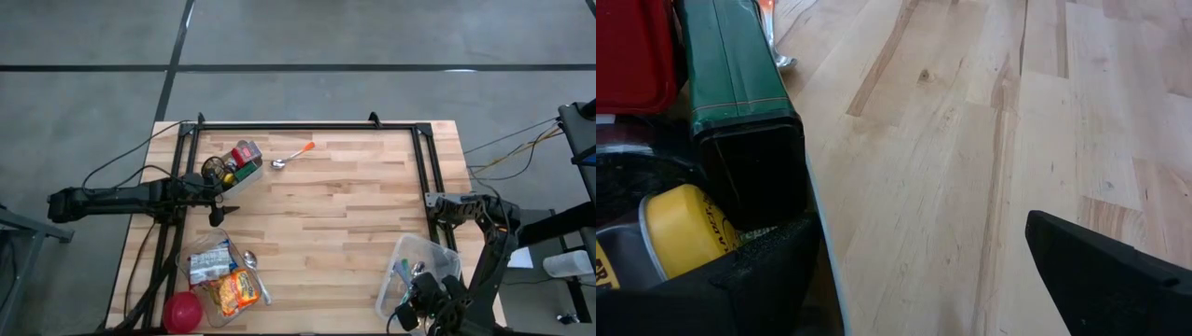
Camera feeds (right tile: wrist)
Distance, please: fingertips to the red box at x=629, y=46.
The red box at x=629, y=46 sits 103 mm from the gripper's fingertips.

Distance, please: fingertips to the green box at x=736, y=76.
The green box at x=736, y=76 sits 76 mm from the gripper's fingertips.

